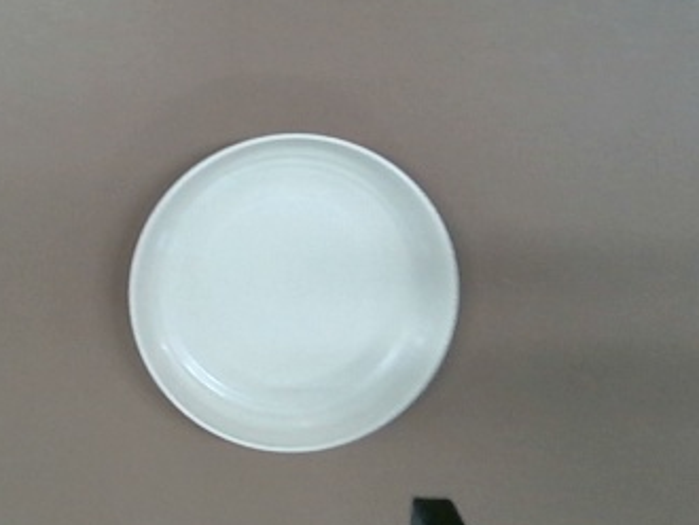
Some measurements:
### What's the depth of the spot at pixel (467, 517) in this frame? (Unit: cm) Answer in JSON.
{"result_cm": 56.9}

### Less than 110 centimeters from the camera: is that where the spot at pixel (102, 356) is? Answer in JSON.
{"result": true}

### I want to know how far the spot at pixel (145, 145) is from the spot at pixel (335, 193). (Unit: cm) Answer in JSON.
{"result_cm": 12.1}

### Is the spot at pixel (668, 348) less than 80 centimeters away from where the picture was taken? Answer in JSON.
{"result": true}

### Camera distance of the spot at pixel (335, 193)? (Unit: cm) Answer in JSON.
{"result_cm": 50.5}

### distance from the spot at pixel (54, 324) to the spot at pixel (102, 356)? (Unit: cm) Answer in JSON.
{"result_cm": 3.7}

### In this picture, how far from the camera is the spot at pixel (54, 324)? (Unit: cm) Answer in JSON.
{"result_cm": 50.6}

